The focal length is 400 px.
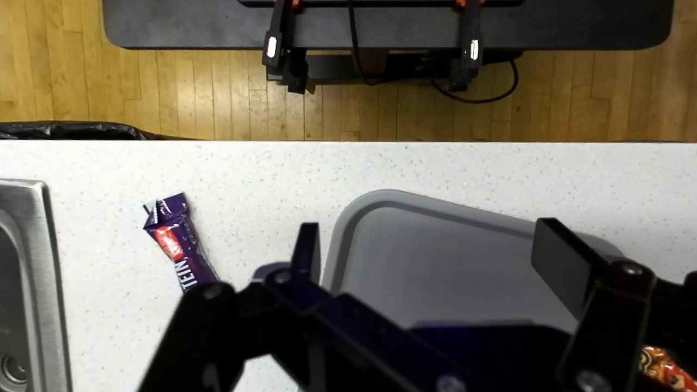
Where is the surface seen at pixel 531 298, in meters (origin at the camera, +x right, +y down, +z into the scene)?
(0.185, 0.111, 0.412)

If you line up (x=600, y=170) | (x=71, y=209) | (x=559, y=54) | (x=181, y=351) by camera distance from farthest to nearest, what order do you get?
1. (x=559, y=54)
2. (x=71, y=209)
3. (x=600, y=170)
4. (x=181, y=351)

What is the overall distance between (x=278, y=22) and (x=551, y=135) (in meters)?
1.118

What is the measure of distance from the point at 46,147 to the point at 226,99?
90.7 centimetres

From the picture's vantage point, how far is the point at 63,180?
1.387 feet

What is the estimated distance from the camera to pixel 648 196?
1.296ft

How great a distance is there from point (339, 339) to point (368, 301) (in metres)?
0.348

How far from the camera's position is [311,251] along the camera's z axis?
132 millimetres

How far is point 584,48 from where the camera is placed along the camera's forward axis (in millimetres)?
418

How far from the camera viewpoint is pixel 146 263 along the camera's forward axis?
430 mm

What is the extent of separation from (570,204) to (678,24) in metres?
1.206

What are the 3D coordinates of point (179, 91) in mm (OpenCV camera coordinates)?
(-560, -326, 1293)

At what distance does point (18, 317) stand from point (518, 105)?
49.93 inches

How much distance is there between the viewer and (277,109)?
1283 millimetres

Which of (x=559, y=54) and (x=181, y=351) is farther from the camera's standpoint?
(x=559, y=54)

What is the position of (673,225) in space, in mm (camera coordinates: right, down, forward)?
(321, 34, 398)

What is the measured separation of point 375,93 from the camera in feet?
4.133

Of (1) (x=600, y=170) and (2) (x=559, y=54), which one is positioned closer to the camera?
(1) (x=600, y=170)

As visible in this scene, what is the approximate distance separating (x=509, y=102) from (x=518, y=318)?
3.217 feet

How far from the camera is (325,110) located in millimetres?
1275

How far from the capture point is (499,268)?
0.409m

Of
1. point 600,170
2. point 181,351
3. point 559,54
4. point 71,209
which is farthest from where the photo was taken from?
point 559,54
